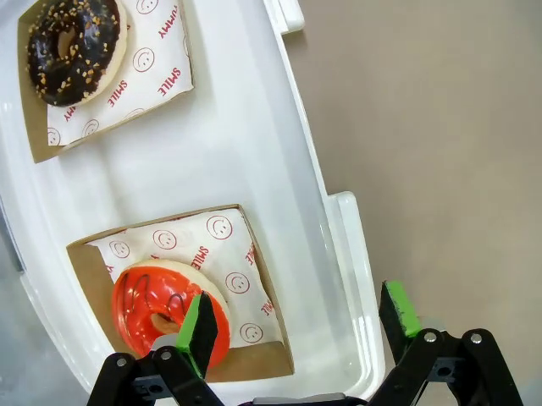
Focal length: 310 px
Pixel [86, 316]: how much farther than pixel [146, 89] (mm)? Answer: The range offset of pixel [86, 316] beyond pixel [146, 89] is 57 mm.
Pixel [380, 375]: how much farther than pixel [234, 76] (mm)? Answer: The range offset of pixel [380, 375] beyond pixel [234, 76] is 28 mm.
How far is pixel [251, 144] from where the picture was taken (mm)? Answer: In camera coordinates, pixel [251, 144] has a depth of 188 mm.
